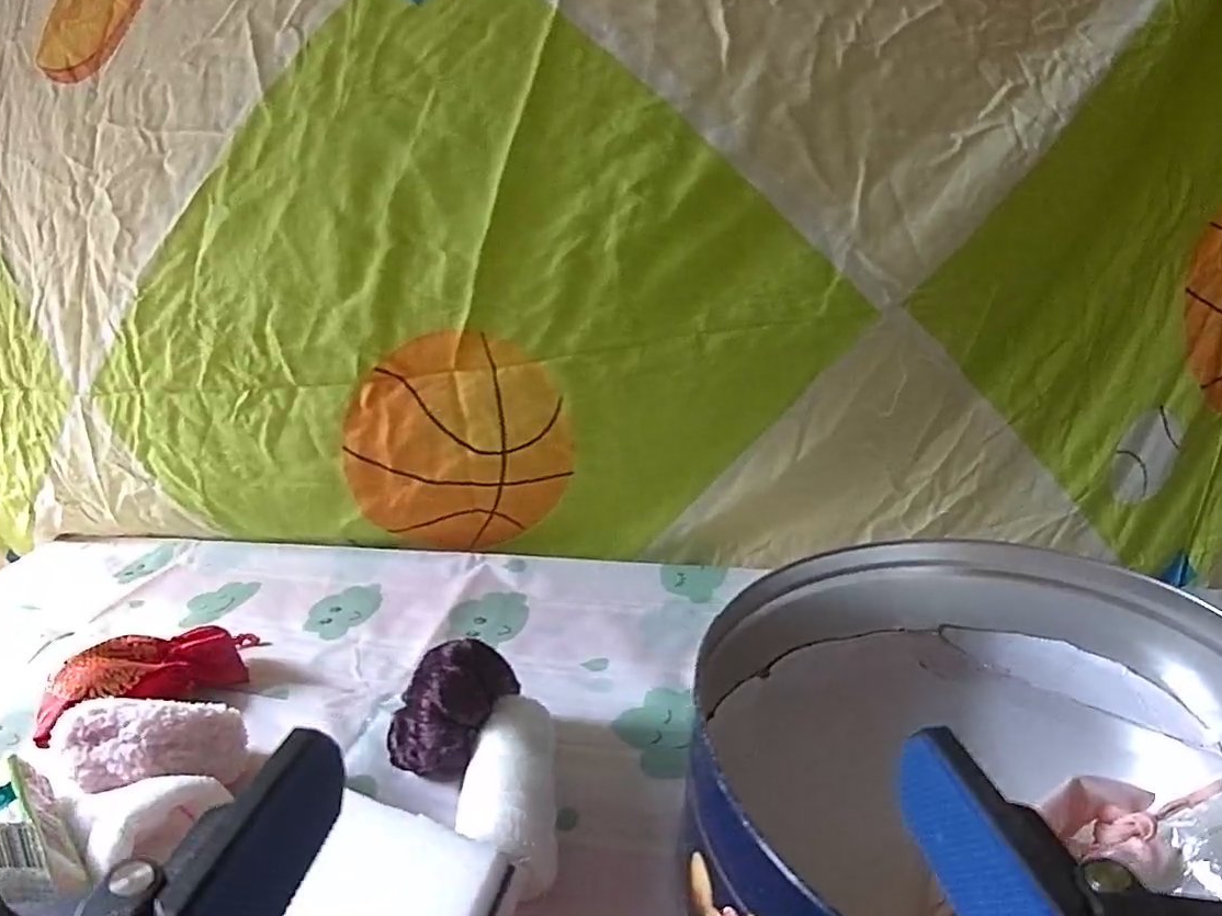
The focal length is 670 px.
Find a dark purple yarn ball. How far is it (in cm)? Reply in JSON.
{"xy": [463, 676], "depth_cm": 23.4}
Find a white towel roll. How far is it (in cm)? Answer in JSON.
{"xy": [506, 805], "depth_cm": 19.7}
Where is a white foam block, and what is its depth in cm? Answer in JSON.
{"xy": [403, 908], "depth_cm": 14.7}
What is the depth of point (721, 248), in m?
0.325
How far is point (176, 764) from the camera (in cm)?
18.1
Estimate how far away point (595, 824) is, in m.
0.228
